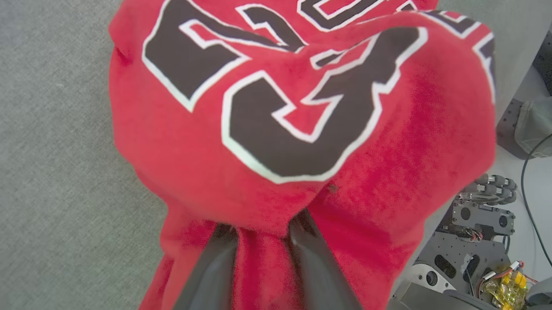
What distance is the surface at x=150, y=227 from the camera at? Reply in plain English.
Answer: I'd say 15.5 centimetres.
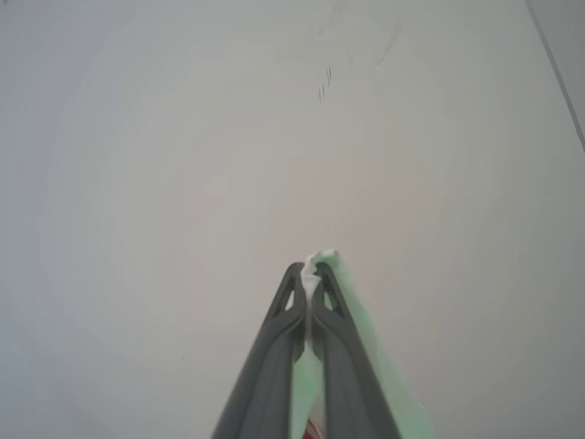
What distance is the surface at x=532, y=358 from the camera at? Reply in plain English.
Answer: I'd say 39.6 centimetres.
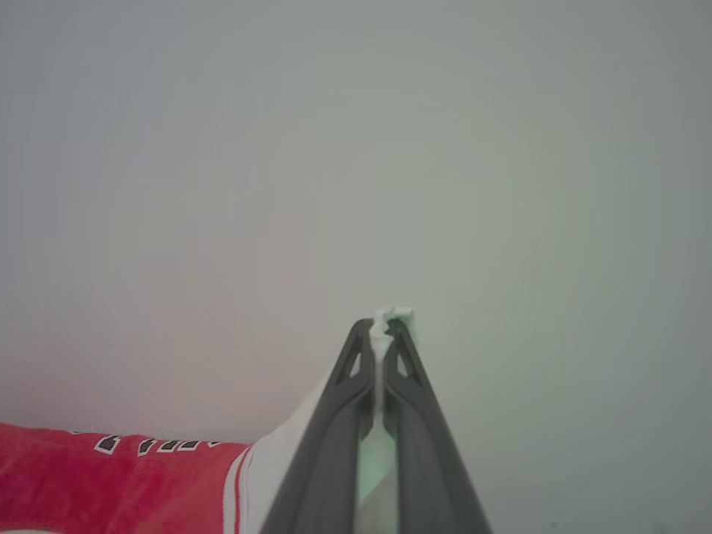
What distance is the surface at x=632, y=499 from the camera at? Reply in plain English.
Answer: I'd say 18.4 centimetres.
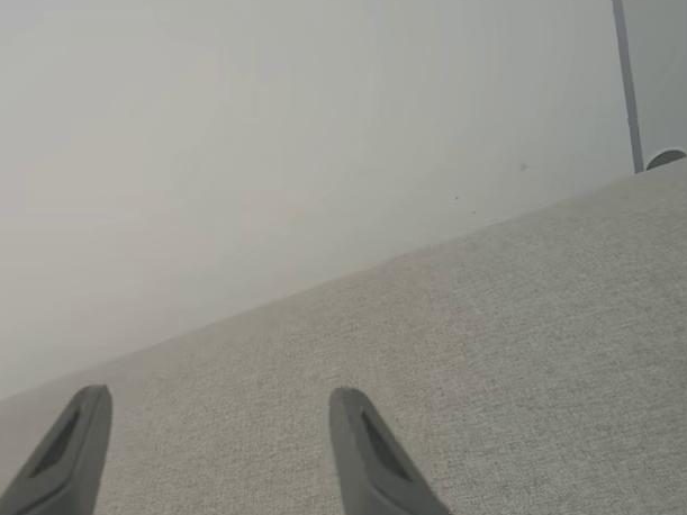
What distance is the surface at x=36, y=274 from the camera at? Reply in plain English.
Answer: I'd say 60.7 centimetres.
